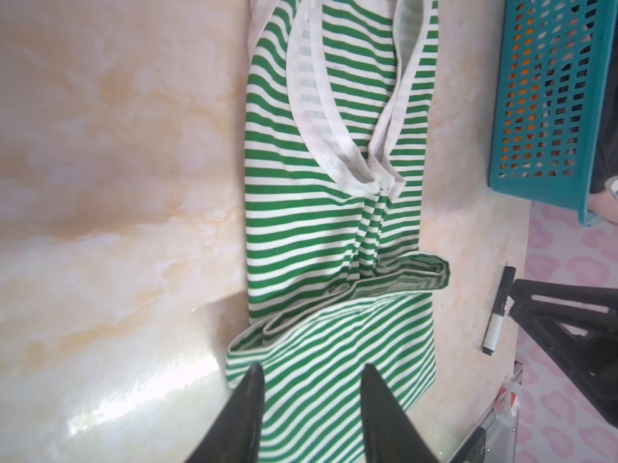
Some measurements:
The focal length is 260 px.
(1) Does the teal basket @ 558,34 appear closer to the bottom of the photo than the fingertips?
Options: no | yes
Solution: no
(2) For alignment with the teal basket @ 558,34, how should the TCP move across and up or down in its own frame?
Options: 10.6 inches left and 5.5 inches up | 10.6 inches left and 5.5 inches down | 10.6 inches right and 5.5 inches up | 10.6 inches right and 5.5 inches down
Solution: 10.6 inches right and 5.5 inches up
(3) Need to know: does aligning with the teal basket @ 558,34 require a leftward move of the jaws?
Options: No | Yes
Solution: No
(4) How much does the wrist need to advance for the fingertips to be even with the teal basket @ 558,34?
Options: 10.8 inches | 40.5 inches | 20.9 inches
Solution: 10.8 inches
